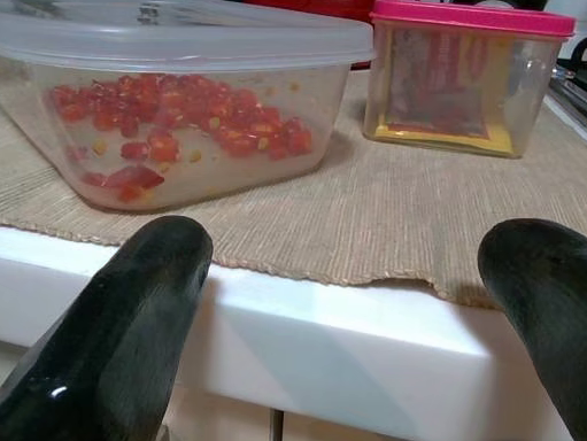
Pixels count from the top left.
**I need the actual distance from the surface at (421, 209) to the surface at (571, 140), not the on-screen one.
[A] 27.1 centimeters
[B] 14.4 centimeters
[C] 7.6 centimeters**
B

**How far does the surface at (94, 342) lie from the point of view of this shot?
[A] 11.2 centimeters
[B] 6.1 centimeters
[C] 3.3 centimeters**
B

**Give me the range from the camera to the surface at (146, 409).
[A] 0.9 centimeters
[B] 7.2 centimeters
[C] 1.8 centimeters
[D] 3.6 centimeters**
B

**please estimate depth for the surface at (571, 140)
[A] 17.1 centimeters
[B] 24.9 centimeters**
B

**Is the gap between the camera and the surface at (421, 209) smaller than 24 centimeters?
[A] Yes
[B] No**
A

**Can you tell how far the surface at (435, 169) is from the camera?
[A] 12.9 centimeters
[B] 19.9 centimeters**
B

